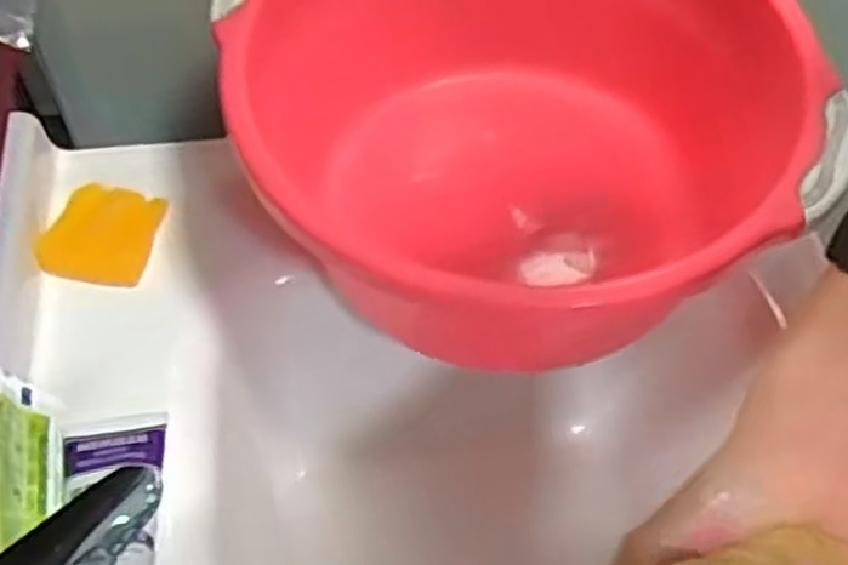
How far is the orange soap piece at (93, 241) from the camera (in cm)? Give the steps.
Endpoints: (37, 236), (146, 269)
Physical size ≈ 6.8 cm
Apparent size = √((146 − 37)² + (269 − 236)²) = 114 px
Focal length ≈ 950 px
Distance from the camera = focal length × physical size / apparent size = 950 × 6.8 / 114 = 56.7 cm
